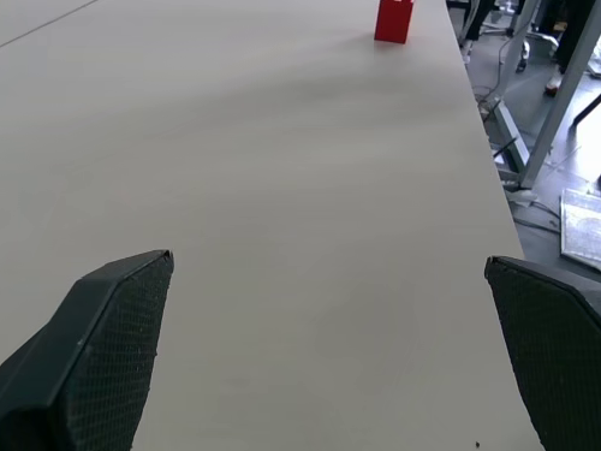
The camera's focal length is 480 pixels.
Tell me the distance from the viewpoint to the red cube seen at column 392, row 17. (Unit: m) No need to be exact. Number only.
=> 0.49
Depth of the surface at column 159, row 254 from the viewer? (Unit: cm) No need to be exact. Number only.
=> 10
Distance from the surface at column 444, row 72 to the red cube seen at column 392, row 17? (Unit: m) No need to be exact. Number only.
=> 0.10
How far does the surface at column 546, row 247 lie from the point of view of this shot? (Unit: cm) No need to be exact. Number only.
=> 128
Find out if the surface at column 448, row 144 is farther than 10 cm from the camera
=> Yes.
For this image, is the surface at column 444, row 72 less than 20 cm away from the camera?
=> No.
